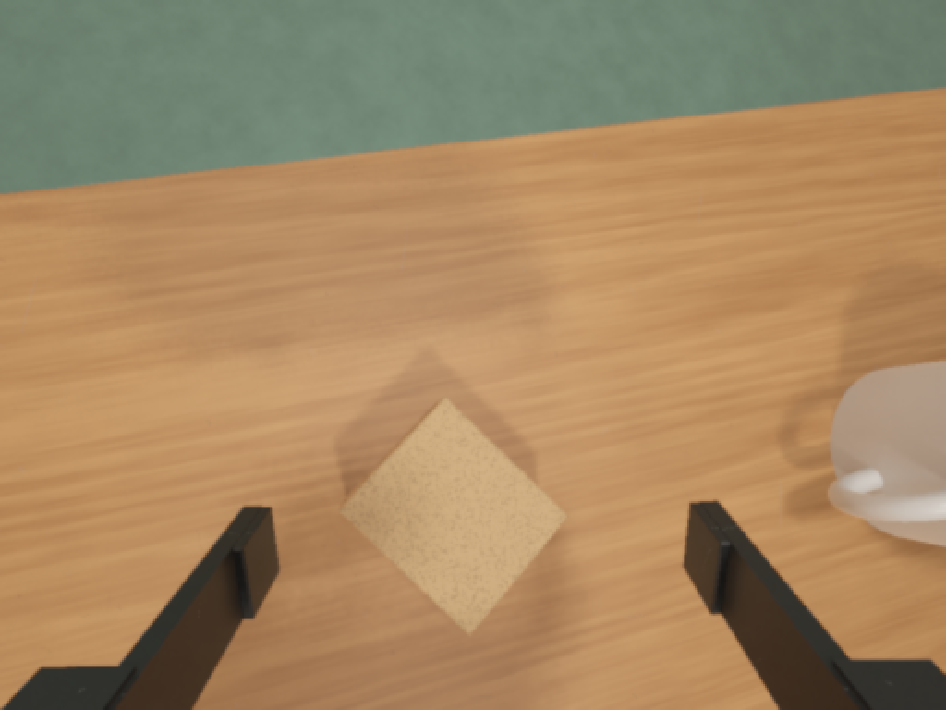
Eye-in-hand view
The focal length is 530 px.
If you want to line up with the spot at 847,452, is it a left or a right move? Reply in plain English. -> With respect to the fingers, the spot at 847,452 is located on the right.
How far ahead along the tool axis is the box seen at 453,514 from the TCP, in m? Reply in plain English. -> The approach depth from the fingertips to the box seen at 453,514 is about 0.060 metres.
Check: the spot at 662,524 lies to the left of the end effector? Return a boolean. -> false
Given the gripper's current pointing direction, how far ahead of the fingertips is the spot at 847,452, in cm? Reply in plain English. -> The along-axis distance from the fingertips to the spot at 847,452 works out to 12.6 centimetres.
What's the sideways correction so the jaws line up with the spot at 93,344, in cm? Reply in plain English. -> Laterally, the spot at 93,344 lies away from the gripper tips by 16.0 centimetres left.
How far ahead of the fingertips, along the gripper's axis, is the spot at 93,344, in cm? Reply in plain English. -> Ignoring sideways offset, the spot at 93,344 is ahead of the fingertips along the approach axis by 10.0 centimetres.
